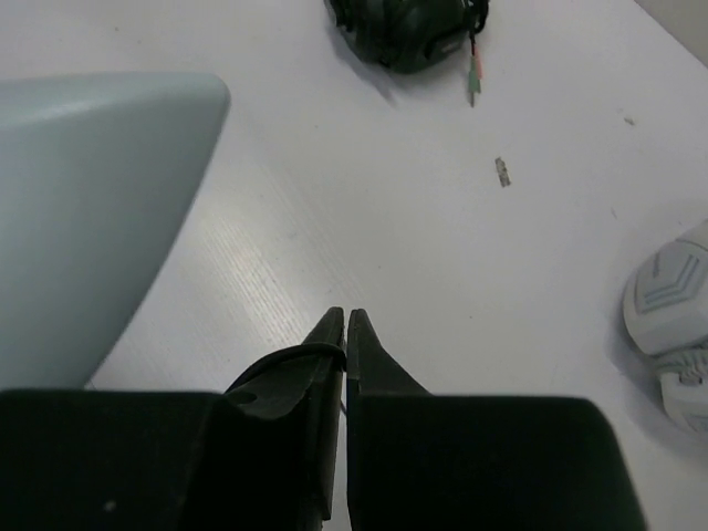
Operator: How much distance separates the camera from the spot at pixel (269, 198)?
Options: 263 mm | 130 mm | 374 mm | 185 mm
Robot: 374 mm
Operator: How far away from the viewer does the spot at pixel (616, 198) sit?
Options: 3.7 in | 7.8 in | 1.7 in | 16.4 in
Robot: 16.4 in
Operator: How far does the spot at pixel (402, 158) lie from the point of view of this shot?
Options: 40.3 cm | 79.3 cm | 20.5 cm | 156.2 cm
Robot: 40.3 cm
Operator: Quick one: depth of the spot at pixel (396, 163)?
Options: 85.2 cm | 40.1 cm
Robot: 40.1 cm
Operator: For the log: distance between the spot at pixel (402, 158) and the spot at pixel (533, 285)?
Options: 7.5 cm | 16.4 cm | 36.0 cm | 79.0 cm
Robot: 16.4 cm
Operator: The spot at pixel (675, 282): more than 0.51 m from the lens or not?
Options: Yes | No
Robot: No
